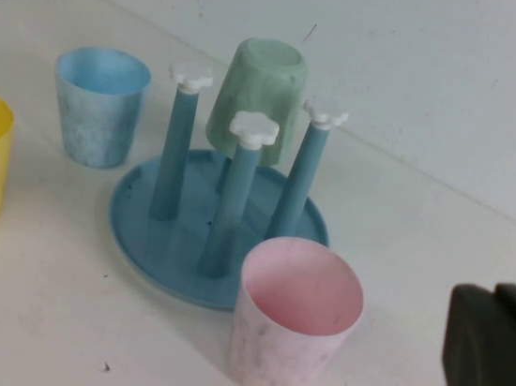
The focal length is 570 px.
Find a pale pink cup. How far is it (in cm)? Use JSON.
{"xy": [299, 302], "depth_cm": 39.3}
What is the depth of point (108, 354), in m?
0.373
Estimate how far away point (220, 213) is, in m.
0.408
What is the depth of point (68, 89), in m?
0.454
